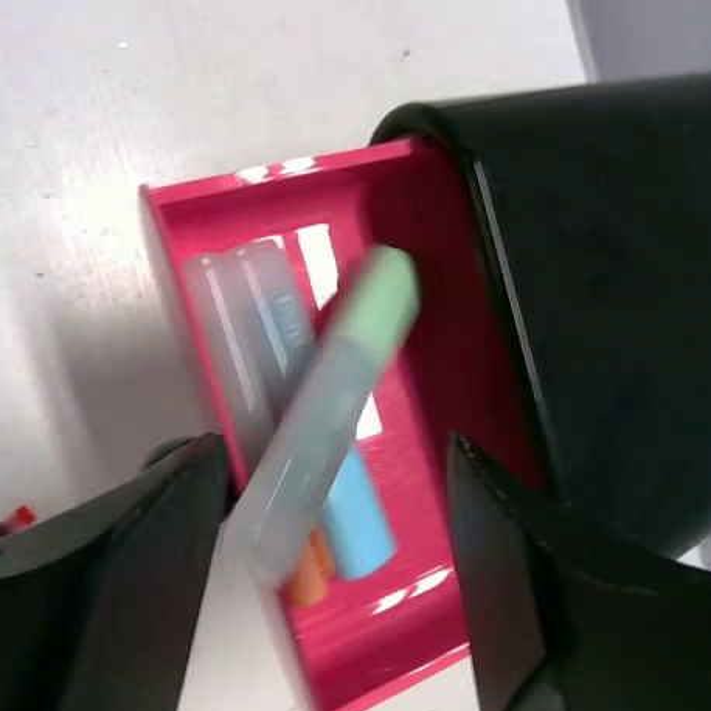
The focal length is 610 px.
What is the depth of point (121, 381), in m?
0.305
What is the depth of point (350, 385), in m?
0.183
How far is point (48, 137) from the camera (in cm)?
29.3
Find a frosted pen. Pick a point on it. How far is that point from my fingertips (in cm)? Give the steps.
Where the fingertips would meet: at (334, 449), depth ≈ 14.9 cm
Frosted pen: at (272, 520), depth ≈ 16.4 cm
Ahead = object depth − fingertip depth = 16.4 − 14.9 = 1.5 cm
Right of the fingertips ≈ -1.7 cm
Down from the fingertips ≈ 2.1 cm
Straight-line distance = √(ahead² + right² + down²) = √(1.5² + (-1.7)² + 2.1²) = 3.1 cm
